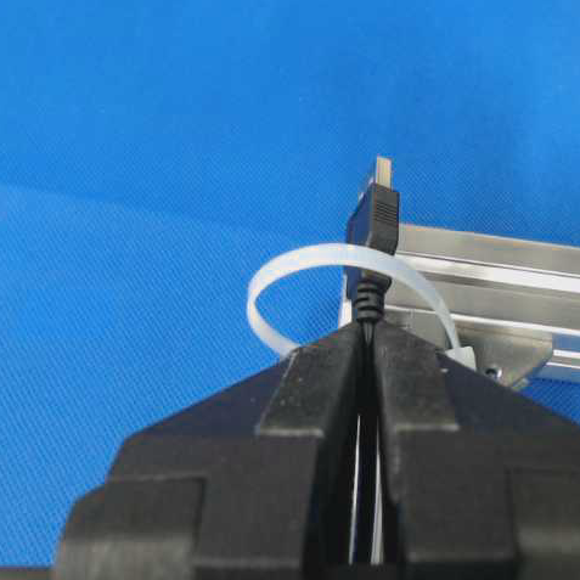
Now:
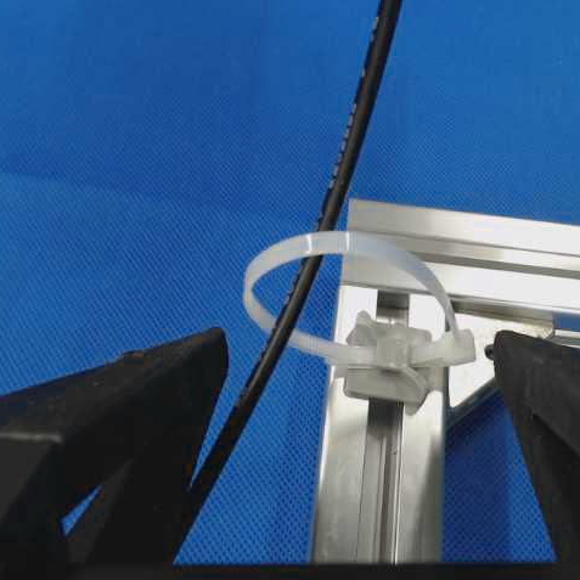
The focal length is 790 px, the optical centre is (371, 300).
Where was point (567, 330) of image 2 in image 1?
[566, 350]
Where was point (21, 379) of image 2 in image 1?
[23, 390]
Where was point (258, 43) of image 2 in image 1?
[262, 63]
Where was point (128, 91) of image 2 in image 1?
[133, 108]
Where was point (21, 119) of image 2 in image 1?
[26, 132]
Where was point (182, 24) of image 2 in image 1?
[188, 44]
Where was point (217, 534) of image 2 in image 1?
hidden
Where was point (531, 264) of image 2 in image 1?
[533, 285]
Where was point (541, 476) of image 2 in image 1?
on the gripper
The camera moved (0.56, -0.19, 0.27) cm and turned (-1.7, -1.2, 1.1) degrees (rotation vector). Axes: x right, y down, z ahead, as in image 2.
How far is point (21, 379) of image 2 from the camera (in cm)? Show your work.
In image 1: (23, 390)
Lens distortion: small
Corrected for the turn = (23, 390) rotated by (1.7, 1.2, -1.1) degrees = (45, 372)
Shift in x = 45 - 21 = 24 px
Pixels from centre = 45 - 371 = -326 px
Depth = (focal length * move right - pixels from centre * move ahead) / shift = (790 * 0.56 - (-326) * 0.27) / 24 = (442.4 - (-88.02)) / 24 = 530.42 / 24 = 22.1 cm
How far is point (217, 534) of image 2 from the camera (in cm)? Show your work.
In image 1: hidden, so can't triangulate
Depth ~ 19.9 cm
